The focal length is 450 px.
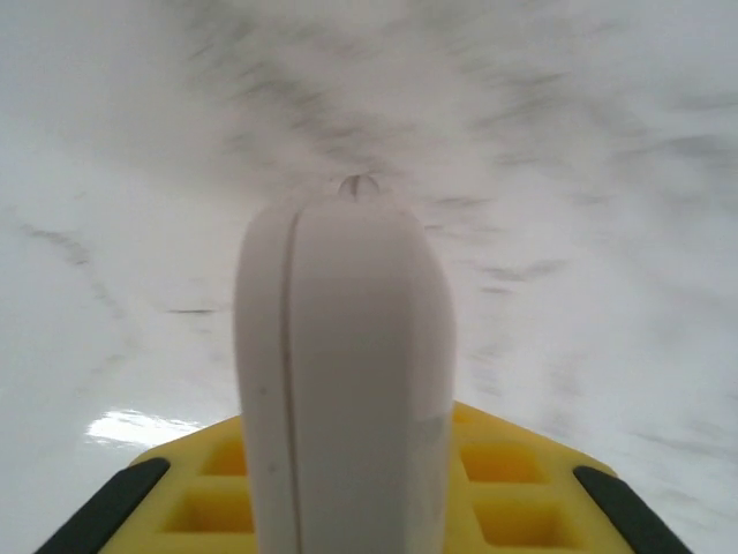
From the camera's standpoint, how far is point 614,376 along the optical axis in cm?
18.9

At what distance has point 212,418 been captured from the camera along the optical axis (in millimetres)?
152

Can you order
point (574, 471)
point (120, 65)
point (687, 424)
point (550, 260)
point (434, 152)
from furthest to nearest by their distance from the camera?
point (687, 424), point (550, 260), point (434, 152), point (120, 65), point (574, 471)

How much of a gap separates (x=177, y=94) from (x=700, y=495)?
0.936 feet

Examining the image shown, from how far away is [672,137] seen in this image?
0.167m

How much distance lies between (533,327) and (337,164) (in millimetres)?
97

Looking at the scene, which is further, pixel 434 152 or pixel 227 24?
pixel 434 152

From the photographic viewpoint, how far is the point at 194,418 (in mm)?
151

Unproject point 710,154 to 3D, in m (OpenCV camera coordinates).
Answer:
(0.133, -0.047, 0.173)

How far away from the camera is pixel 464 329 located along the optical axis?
166 millimetres

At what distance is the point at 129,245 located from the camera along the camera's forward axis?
13.3cm

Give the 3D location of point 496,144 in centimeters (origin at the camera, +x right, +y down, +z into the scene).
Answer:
(4.3, -4.4, 15.2)

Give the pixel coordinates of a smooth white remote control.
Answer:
(344, 358)

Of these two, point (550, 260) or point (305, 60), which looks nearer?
point (305, 60)

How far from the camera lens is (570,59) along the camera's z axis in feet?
0.494

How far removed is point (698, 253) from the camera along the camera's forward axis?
0.601 ft

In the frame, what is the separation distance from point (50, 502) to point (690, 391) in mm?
256
